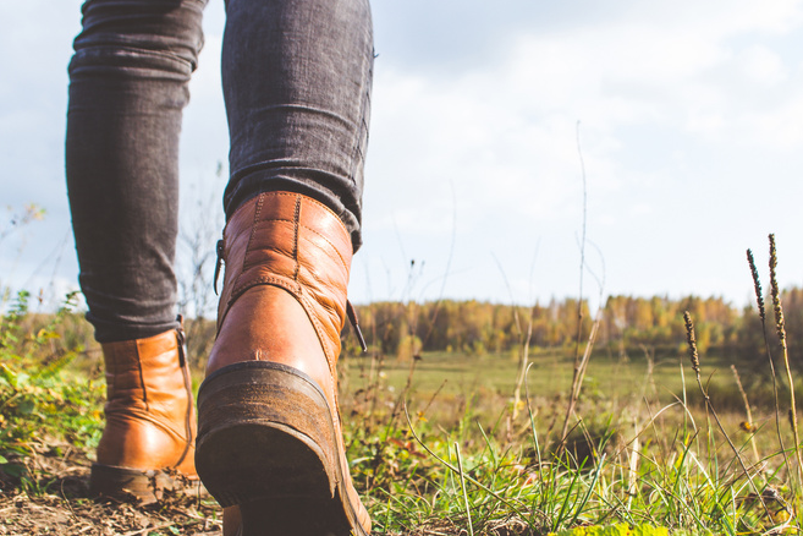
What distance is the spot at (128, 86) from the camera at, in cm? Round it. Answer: 71 cm.
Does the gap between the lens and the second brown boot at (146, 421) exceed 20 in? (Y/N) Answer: Y
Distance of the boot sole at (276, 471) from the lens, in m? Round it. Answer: The depth is 0.46 m.
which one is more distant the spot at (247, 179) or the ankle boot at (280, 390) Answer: The spot at (247, 179) is farther.
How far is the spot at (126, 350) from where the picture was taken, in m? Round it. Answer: Around 0.77 m.
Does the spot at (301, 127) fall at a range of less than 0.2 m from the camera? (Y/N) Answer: N
